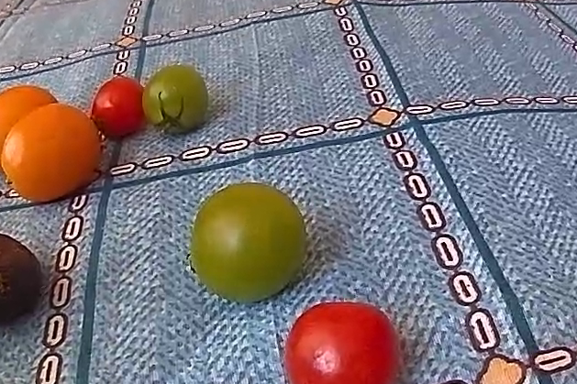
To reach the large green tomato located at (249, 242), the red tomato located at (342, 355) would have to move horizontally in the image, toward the left.
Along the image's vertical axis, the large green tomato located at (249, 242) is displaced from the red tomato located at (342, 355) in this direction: up.
